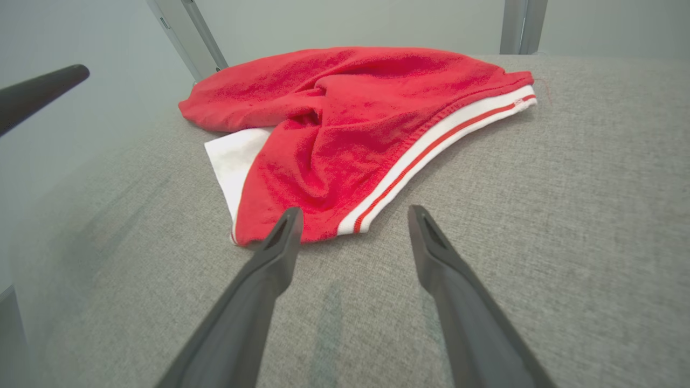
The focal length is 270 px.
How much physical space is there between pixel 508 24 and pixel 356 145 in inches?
21.83

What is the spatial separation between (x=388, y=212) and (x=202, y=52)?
1127 mm

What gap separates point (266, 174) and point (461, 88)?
0.149 meters

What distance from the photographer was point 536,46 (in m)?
0.514

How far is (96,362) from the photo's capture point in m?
0.158

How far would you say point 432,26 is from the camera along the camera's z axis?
57.6 centimetres

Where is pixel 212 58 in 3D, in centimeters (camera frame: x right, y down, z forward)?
(-50.3, -51.9, 100.5)

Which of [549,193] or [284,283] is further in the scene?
[549,193]

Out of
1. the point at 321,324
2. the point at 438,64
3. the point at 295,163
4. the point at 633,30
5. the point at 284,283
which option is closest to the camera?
the point at 284,283

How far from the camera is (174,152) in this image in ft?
0.975

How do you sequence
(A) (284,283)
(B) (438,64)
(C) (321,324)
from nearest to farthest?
(A) (284,283)
(C) (321,324)
(B) (438,64)

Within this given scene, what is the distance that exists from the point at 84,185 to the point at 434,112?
16.19 inches

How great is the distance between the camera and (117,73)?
0.788m

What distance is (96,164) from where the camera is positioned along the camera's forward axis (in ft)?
1.162

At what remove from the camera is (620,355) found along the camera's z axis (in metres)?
0.088

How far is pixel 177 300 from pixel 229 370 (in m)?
0.137

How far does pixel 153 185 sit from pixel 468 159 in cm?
28.5

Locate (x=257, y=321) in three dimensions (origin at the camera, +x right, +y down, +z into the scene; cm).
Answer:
(-2.2, 3.2, 6.7)

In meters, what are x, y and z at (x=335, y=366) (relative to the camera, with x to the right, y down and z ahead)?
(-0.003, 0.074, 0.113)

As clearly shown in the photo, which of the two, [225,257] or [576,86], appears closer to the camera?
[225,257]

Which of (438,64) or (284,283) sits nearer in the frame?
(284,283)

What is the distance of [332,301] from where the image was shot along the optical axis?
0.131m

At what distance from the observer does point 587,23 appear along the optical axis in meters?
0.446
